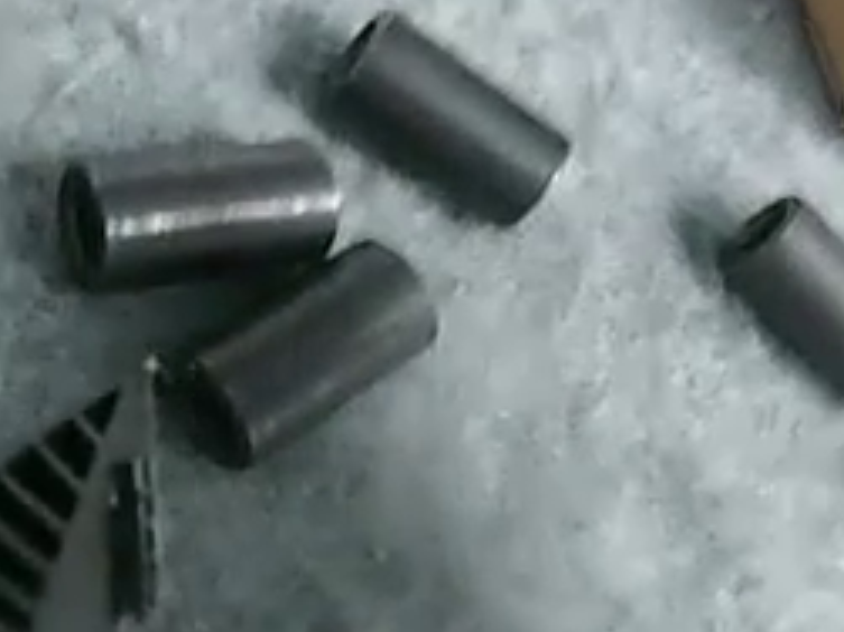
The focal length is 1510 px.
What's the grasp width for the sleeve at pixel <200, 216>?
17mm
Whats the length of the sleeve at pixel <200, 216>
37mm
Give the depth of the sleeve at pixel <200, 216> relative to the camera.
196mm
